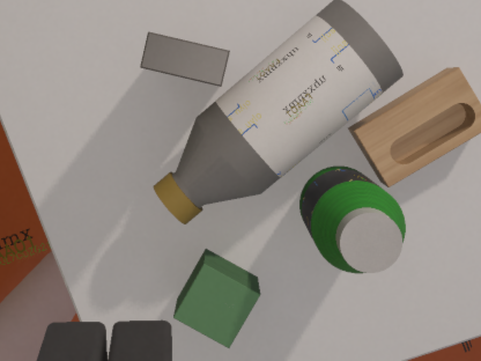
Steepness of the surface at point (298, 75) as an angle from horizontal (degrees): 22
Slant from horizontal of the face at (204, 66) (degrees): 0
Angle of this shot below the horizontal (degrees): 81
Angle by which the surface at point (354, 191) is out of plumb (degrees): 28
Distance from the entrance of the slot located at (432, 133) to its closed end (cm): 1.7
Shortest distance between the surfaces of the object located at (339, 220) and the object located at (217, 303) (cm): 4.4
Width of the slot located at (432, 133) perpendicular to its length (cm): 1.6
